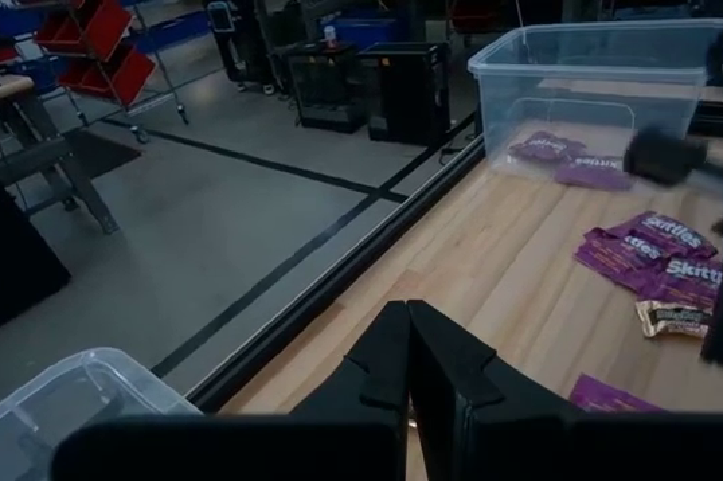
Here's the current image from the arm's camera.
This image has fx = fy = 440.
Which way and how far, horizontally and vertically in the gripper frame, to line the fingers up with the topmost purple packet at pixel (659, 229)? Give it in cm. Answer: Right 28.5 centimetres, then down 7.6 centimetres.
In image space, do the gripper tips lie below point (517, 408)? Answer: No.
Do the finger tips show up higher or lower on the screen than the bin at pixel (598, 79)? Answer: Lower.
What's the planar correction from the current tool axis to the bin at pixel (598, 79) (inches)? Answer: Right 9.1 inches, then up 2.5 inches.
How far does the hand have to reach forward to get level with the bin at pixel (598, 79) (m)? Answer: Approximately 0.379 metres.
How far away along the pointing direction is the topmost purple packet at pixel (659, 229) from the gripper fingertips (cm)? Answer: Approximately 31.4 centimetres.
